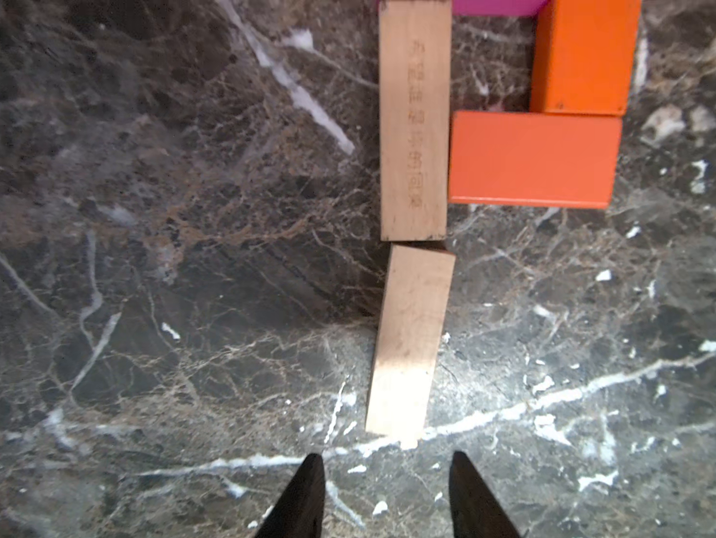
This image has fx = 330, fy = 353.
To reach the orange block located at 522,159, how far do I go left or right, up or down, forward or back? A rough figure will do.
That's 51 mm right, 72 mm up and 63 mm forward.
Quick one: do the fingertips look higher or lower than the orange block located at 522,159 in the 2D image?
In the 2D image, the fingertips appear lower than the orange block located at 522,159.
